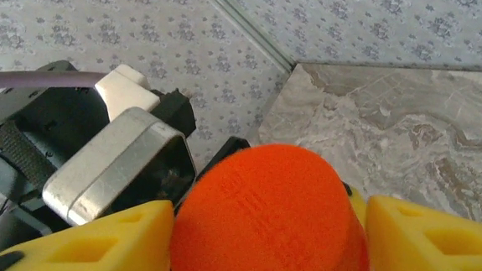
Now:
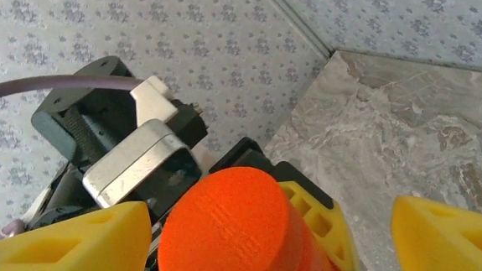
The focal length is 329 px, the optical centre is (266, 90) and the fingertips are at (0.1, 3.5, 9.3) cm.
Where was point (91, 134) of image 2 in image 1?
[37, 153]
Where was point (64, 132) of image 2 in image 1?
out of view
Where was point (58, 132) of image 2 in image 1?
out of view
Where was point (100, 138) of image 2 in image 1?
[48, 158]
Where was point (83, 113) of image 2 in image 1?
[24, 129]
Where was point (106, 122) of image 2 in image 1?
[54, 138]
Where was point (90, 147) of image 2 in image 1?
[35, 170]
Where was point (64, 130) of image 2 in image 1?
out of view
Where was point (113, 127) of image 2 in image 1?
[64, 143]
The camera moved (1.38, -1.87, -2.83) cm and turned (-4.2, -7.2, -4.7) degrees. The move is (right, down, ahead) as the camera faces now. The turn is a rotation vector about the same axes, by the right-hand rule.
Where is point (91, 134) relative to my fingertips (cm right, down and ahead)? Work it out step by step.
Match in image 1: (37, 153)
Lens distortion: small
Corrected for the turn = (37, 153) rotated by (4.2, 7.2, 4.7) degrees = (92, 109)
Disparity in y = 109 - 134 = -25 px
Pixels from centre = 109 - 90 = 19 px
Depth = (focal length * move down - pixels from centre * move ahead) / disparity = (329 * (-1.87) - 19 * (-2.83)) / (-25) = (-615.23 - (-53.77)) / (-25) = -561.46 / (-25) = 22.5 cm
Right of the camera: about -12.2 cm
Down from the camera: about 3.1 cm
From the fingertips = (right, down, depth) - fingertips = (-12.2, 3.1, 22.5) - (0.1, 3.5, 9.3) = (-12.3, -0.4, 13.2) cm
Between the fingers? no
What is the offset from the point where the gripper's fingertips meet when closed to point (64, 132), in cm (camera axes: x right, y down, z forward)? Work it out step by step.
Match in image 1: out of view, so can't triangulate
Depth: about 22.4 cm
Right of the camera: about -14.0 cm
Down from the camera: about 2.9 cm
From the fingertips = (right, down, depth) - fingertips = (-14.0, 2.9, 22.4) - (0.1, 3.5, 9.3) = (-14.1, -0.6, 13.1) cm
Between the fingers? no
